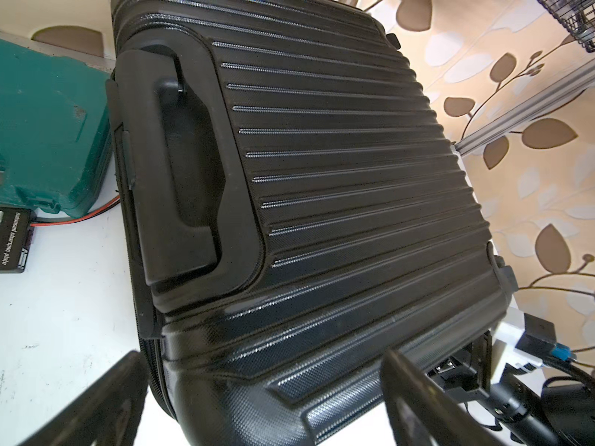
Q: lateral offset of the handle at 182,249 from the end effector's fingertips. Report lengths in centimeters. Format: JSON Positive means right.
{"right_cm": -4.9}
How much farther forward along the gripper's axis is the handle at 182,249 than the fingertips? Report lengths in centimeters. Format: JSON
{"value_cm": 6.4}
